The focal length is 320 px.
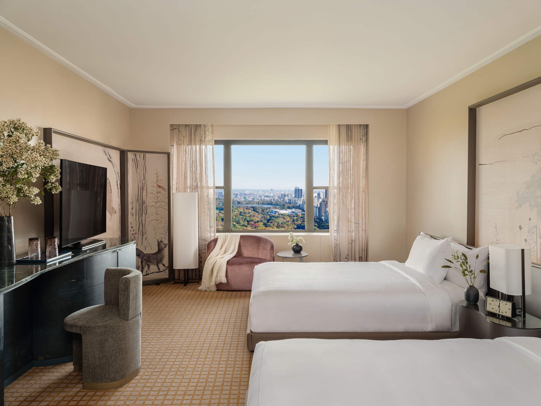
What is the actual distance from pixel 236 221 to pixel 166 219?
4.18 feet

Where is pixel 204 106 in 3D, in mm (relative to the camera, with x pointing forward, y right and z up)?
(5250, -1075, 1574)

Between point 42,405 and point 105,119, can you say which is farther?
point 105,119

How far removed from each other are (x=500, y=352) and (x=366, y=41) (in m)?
2.63

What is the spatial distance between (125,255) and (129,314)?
3.70ft

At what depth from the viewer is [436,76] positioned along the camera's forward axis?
12.8 feet

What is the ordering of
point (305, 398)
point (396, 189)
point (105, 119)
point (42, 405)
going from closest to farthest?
point (305, 398) → point (42, 405) → point (105, 119) → point (396, 189)

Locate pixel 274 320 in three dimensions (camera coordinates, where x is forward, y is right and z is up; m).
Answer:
(2.75, 0.03, -1.01)

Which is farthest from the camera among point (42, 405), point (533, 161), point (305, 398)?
point (533, 161)

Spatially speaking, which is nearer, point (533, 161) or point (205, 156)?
point (533, 161)

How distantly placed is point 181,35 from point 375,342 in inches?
112

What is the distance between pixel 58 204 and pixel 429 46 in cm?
388

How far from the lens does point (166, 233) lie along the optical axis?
5.09 meters

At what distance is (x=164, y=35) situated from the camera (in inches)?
112

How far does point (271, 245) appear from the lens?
5168 mm

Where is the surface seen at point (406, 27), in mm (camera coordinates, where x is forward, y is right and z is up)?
(2717, 1149, 1482)

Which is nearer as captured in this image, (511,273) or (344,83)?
(511,273)

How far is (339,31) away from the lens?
9.10 feet

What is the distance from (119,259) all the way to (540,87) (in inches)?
164

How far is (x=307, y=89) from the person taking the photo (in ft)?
14.3

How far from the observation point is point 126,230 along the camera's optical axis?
4801 mm

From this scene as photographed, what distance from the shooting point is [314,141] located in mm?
5762

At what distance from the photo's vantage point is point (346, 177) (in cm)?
543
